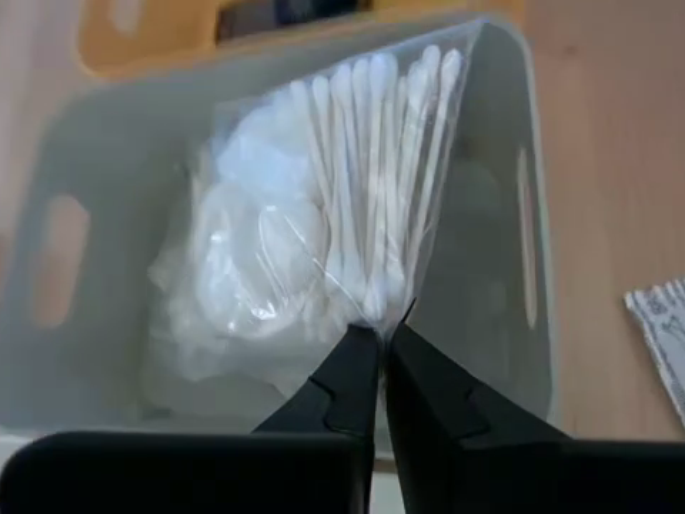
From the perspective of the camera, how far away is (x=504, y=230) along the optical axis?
20.0 centimetres

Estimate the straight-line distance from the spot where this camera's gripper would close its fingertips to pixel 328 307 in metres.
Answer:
0.014

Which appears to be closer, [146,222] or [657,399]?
[657,399]

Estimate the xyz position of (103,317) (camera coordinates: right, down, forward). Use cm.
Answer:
(-11.0, 2.8, 20.9)

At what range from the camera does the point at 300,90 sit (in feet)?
0.426

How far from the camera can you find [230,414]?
0.675 feet

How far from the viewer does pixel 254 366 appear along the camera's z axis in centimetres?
15.1

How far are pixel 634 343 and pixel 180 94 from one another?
20.4 centimetres

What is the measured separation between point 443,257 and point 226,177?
0.354 feet

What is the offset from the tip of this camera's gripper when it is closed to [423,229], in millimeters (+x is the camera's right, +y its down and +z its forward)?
(12, -27, 3)

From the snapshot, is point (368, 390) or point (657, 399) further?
point (657, 399)

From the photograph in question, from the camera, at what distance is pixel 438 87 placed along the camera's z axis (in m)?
0.122

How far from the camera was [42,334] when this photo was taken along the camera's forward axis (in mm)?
184

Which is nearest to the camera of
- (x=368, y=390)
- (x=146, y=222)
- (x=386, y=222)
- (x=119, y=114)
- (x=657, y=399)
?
(x=368, y=390)

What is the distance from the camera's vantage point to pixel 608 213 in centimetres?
19.2

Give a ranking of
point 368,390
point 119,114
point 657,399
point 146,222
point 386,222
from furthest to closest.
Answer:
point 146,222
point 119,114
point 657,399
point 386,222
point 368,390

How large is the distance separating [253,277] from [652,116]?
0.609 ft

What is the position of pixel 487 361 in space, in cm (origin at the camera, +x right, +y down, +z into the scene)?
(5.8, 4.2, 18.7)

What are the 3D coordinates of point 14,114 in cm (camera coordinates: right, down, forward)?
(-24.6, -10.7, 34.0)

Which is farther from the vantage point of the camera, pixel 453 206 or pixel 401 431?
pixel 453 206

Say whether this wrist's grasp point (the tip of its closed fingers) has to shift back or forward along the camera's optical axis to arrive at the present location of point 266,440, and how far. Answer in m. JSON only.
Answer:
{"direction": "back", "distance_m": 0.075}

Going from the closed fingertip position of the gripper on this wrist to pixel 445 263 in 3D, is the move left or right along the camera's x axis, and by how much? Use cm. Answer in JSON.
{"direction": "right", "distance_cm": 3.7}

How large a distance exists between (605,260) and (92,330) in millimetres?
220

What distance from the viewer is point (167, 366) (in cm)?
22.3

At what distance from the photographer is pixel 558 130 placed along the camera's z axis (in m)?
0.209

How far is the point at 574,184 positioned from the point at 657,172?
0.031 meters
